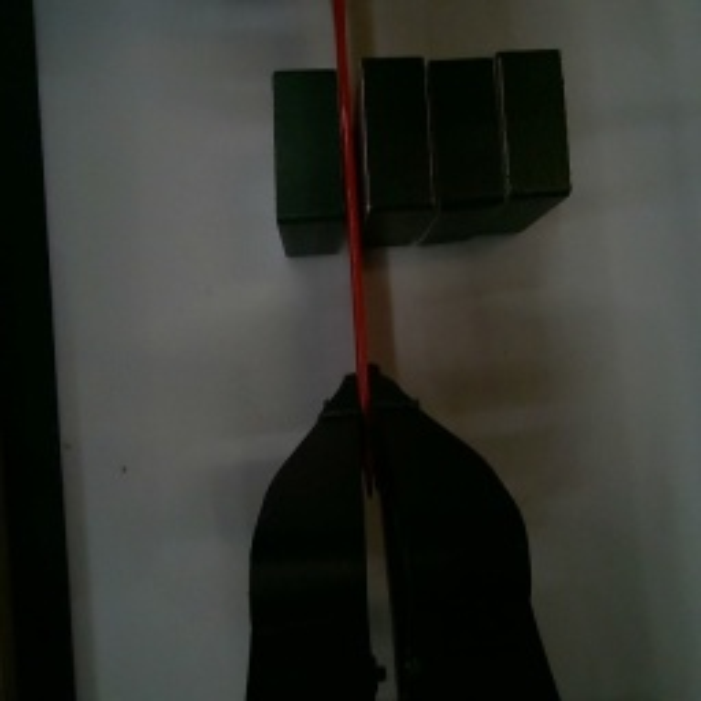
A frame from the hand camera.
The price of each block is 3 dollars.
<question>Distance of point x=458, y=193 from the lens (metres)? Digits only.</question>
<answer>0.114</answer>
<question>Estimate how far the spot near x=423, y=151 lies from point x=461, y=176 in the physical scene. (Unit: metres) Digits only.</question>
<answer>0.012</answer>
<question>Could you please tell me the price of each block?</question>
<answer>3 dollars</answer>
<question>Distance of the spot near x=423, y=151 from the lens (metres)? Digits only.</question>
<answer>0.114</answer>
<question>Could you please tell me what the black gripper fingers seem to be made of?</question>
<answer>Black plastic, it seems</answer>
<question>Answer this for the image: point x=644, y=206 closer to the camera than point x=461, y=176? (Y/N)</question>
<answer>N.</answer>
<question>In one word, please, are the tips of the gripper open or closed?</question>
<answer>Closed</answer>
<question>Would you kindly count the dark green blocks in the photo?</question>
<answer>Four dark green blocks</answer>
